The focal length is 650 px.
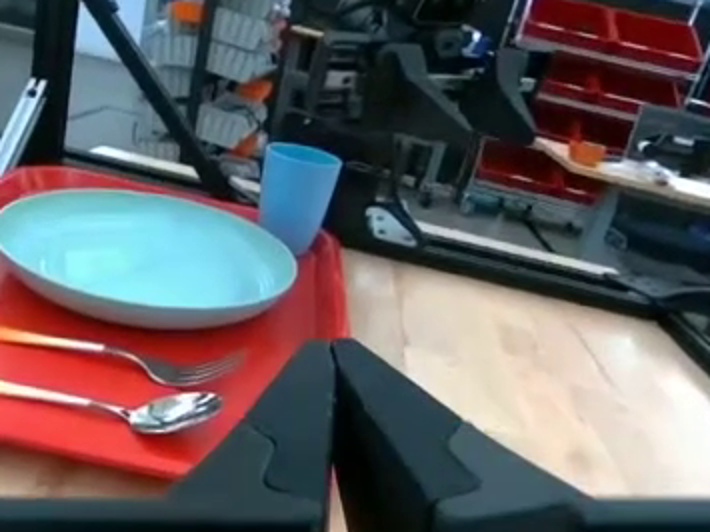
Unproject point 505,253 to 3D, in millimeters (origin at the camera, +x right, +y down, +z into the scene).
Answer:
(169, -16, 785)

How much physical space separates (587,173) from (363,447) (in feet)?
8.079

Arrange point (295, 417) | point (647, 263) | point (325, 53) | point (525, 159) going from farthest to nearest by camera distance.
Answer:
point (525, 159), point (647, 263), point (325, 53), point (295, 417)

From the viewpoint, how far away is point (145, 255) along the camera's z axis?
1.799 ft

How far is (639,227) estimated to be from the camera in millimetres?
2993

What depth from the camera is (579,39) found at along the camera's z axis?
3.925m

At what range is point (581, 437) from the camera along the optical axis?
0.482 meters

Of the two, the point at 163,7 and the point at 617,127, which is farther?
the point at 617,127

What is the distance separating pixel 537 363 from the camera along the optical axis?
57.4cm

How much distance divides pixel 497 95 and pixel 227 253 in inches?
10.53

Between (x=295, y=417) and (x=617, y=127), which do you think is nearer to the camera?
(x=295, y=417)

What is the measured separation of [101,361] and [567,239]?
363.2 centimetres

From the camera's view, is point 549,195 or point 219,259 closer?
point 219,259

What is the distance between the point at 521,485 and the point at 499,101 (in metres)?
0.408

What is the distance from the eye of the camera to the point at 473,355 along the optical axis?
1.828ft

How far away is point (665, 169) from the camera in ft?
8.484

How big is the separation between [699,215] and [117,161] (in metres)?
3.008

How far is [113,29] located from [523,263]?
520mm

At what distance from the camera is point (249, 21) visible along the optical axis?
7.923 ft

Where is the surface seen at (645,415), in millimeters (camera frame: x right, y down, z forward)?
(221, 115, 539)

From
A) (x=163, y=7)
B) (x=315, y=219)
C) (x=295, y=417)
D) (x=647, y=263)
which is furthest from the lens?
(x=647, y=263)

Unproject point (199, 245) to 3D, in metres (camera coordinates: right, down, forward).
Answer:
(-0.145, -0.019, 0.586)

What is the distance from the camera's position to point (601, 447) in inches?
18.73
